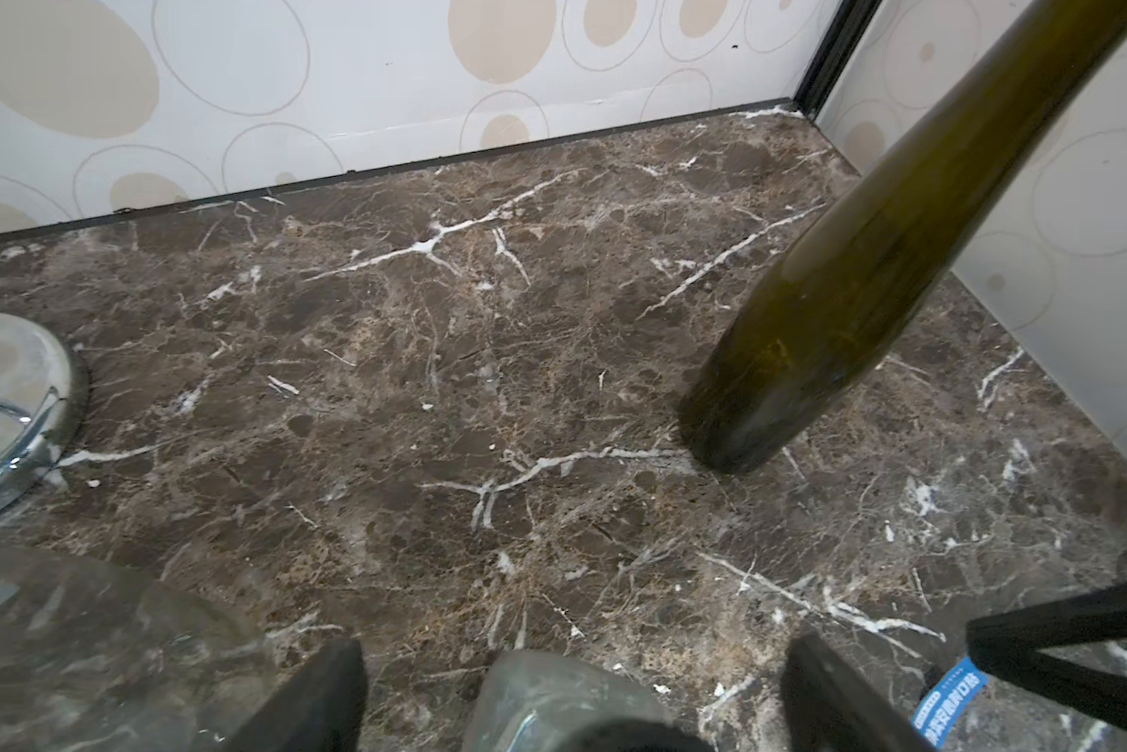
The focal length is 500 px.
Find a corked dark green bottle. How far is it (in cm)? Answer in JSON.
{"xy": [817, 323], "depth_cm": 24.9}
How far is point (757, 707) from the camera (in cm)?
30.4
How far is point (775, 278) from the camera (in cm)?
26.6
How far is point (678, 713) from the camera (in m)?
0.297
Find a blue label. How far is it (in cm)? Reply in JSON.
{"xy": [962, 683], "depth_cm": 31.8}
